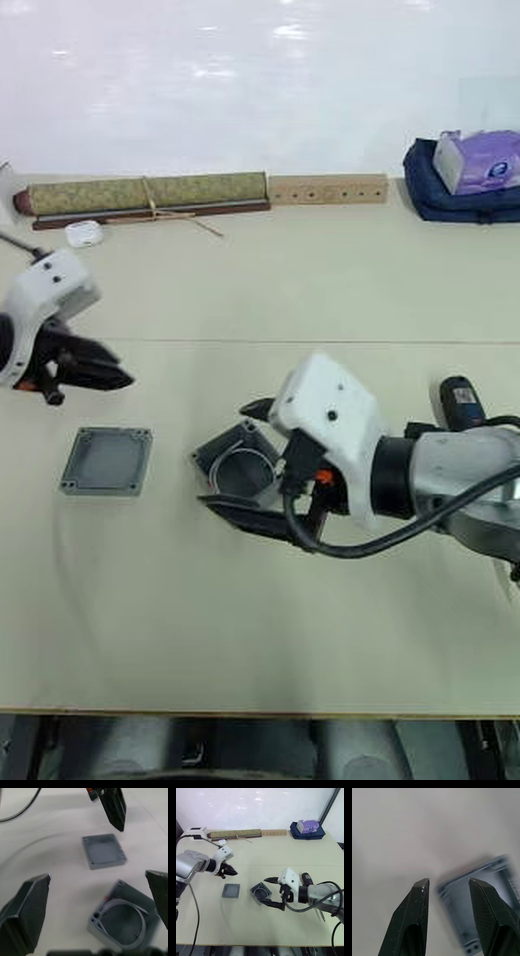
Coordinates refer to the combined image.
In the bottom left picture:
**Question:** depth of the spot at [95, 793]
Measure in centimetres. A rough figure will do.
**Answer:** 21 cm

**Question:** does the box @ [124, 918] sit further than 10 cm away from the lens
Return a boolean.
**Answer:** true

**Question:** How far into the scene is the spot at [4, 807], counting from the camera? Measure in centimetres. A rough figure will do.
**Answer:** 34 cm

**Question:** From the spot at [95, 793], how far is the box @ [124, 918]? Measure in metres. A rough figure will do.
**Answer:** 0.20 m

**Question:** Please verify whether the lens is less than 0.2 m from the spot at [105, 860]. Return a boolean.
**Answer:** false

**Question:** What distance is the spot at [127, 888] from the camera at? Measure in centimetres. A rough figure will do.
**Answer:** 20 cm

